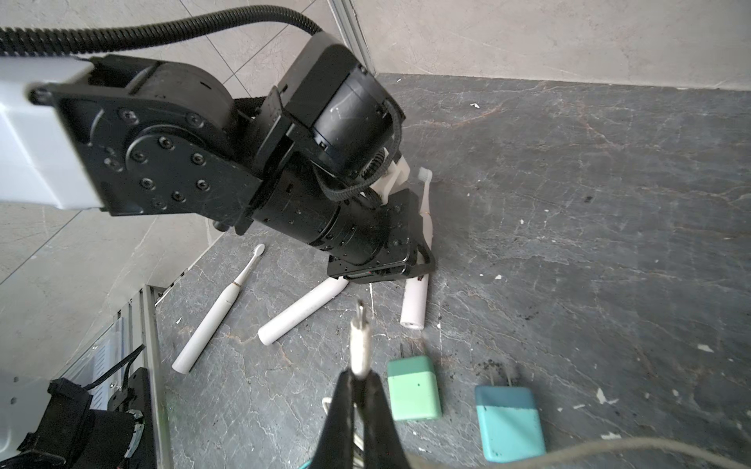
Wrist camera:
### Does the green charger seen at (413,385) appear on the left or right relative to the tool tip?
I'm going with right.

### camera image wise should i go up or down to be aiming at the green charger seen at (413,385)
I'd say down.

### Estimate the camera's range to the green charger seen at (413,385). (Unit: centimetres)
Roughly 23.1 cm.

